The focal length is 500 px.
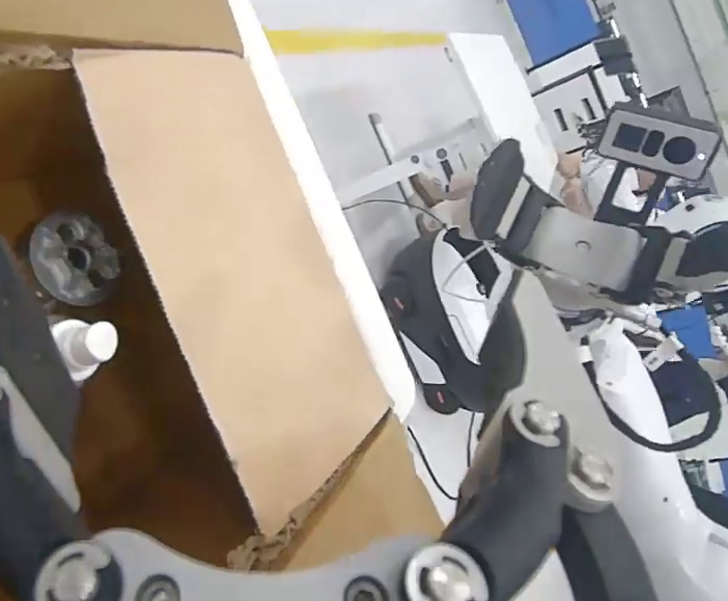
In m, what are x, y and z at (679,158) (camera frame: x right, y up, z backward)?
(0.198, 0.090, -0.341)

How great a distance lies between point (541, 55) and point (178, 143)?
300.20 inches

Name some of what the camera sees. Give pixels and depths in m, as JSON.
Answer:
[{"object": "small white bottle", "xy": [87, 342], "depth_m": 0.180}]

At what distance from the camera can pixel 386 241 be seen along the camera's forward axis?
7.200 ft

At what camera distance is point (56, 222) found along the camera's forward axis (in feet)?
0.906

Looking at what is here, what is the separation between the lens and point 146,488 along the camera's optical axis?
31.9cm

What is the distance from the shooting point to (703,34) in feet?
22.500

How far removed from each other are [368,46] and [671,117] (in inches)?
105.99

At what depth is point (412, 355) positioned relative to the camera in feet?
6.634

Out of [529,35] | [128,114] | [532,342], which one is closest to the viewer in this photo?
[532,342]

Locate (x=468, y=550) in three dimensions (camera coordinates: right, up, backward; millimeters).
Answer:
(13, -31, -68)

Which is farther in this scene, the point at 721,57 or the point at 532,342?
the point at 721,57

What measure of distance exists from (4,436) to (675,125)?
38.9cm

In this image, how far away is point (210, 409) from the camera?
21.5 cm

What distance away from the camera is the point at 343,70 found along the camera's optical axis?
92.81 inches

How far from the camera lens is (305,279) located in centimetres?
28.3

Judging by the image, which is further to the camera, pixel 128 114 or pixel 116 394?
pixel 116 394
